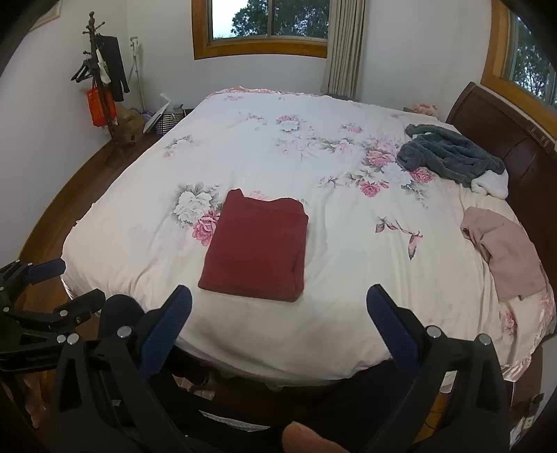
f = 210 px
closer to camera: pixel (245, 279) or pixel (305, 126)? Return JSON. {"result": "pixel (245, 279)"}
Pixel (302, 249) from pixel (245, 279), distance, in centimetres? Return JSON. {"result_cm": 16.0}
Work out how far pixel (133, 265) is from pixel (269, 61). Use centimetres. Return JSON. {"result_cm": 212.8}
